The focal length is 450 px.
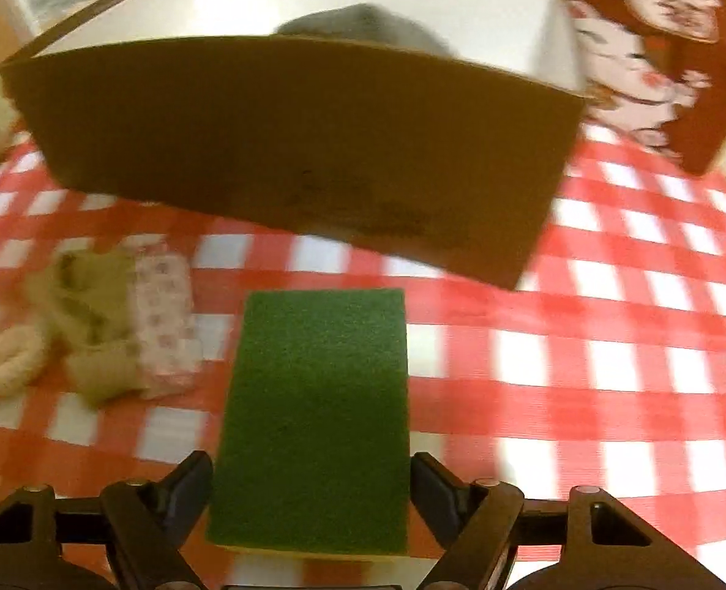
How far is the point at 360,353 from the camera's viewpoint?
14.8cm

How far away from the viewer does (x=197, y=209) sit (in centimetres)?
26.7

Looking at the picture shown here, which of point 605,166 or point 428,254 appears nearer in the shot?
point 428,254

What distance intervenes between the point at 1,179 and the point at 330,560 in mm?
408

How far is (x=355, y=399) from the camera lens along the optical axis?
138 mm

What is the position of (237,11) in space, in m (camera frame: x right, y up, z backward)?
(-0.115, 0.290, -0.384)

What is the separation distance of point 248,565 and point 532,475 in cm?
12.4

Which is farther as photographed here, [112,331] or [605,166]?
[605,166]

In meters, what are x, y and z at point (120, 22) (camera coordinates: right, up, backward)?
(-0.191, 0.238, -0.295)

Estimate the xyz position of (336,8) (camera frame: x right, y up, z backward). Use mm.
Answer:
(-16, 264, -359)

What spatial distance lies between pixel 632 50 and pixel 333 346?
1.123 feet

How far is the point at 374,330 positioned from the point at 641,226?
23.0 cm

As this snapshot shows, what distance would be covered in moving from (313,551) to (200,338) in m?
0.137

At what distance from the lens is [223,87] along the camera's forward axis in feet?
0.609

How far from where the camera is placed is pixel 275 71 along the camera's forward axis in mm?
172

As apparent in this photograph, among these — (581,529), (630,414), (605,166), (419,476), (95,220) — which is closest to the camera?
(581,529)

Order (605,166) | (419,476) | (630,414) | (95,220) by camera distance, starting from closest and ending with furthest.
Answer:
(419,476), (630,414), (95,220), (605,166)

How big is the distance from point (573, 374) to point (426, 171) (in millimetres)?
119

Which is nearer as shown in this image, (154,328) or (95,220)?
(154,328)

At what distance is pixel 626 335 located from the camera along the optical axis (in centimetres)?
21.9

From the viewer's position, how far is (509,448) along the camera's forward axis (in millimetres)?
184

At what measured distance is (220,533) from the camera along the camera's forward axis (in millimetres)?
110

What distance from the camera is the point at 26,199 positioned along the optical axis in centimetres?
28.8
